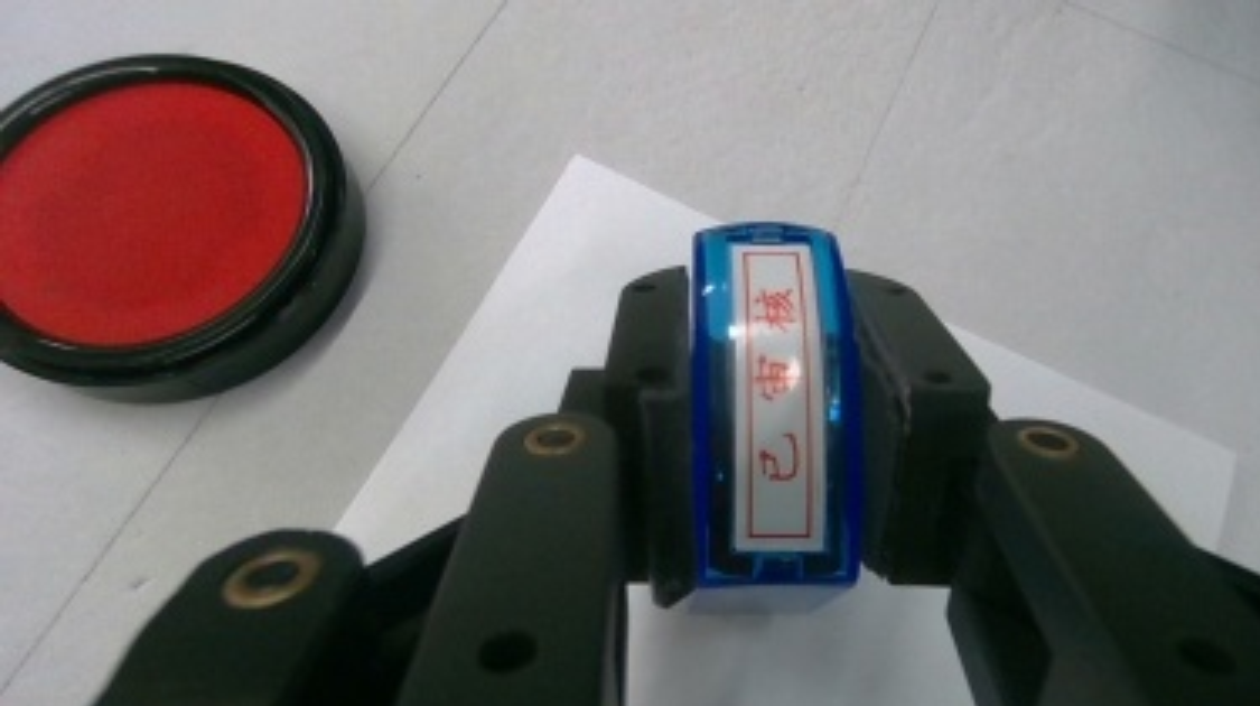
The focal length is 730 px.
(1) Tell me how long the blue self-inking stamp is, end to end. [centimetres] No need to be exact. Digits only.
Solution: 4
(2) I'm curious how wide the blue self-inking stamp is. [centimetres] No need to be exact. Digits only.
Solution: 2
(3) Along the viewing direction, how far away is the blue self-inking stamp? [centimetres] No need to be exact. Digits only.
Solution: 8
